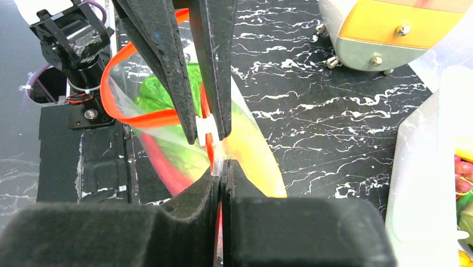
Tell me how far into the scene the small white slider near 205,127 sits, measured from the camera. I need it in cm. Return JSON.
Answer:
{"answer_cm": 11.2}
The gripper needs to line up with the small white slider near 205,127; what side-to-side move does that take? I need it in cm. Return JSON. Positive means right.
Answer:
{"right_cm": -0.6}
